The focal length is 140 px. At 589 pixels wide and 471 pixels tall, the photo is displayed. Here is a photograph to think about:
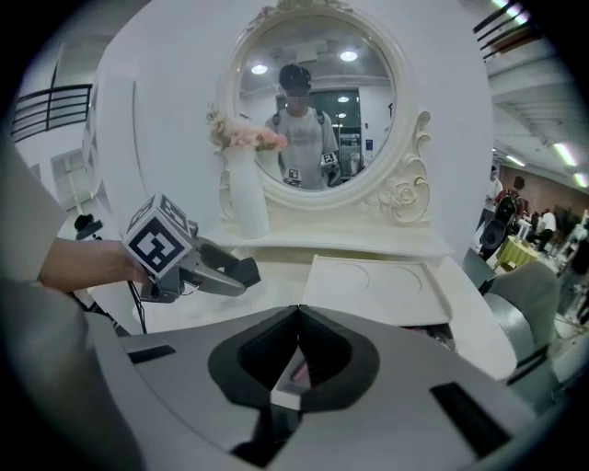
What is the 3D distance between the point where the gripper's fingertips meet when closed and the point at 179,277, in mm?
154

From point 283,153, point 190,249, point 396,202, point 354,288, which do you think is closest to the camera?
point 190,249

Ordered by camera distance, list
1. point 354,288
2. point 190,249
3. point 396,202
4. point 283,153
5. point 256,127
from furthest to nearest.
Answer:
point 283,153 → point 396,202 → point 256,127 → point 354,288 → point 190,249

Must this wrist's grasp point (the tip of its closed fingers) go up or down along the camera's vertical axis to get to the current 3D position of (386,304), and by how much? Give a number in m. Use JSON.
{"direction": "down", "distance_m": 0.049}

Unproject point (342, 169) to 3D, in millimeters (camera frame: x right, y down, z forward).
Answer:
(129, -195, 368)

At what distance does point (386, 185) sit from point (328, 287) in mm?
301

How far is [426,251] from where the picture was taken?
0.25m

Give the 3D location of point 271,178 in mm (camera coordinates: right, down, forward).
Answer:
(-81, -179, 396)

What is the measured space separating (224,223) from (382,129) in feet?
1.97

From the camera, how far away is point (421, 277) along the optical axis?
207 millimetres

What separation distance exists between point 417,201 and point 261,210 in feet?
1.39

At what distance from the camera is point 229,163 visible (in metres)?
0.30

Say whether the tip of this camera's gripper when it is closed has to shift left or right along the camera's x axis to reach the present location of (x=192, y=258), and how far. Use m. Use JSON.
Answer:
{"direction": "left", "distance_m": 0.147}

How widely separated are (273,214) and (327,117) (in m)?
0.32

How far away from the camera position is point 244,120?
0.25 meters

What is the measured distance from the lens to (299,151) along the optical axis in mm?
375

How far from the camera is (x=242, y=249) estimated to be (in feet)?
1.29

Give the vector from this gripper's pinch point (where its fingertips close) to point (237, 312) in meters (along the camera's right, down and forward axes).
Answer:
(-0.122, 0.109, 0.159)

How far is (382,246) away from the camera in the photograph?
0.29 m

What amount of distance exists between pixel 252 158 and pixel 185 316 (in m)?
0.41

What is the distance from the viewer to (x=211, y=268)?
0.19 m

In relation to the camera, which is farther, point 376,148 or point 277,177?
point 277,177

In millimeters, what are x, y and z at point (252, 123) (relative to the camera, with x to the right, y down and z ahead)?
(-108, -270, 268)

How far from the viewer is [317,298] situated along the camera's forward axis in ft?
0.65

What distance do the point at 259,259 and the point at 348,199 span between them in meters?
0.32

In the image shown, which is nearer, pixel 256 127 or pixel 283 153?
pixel 256 127
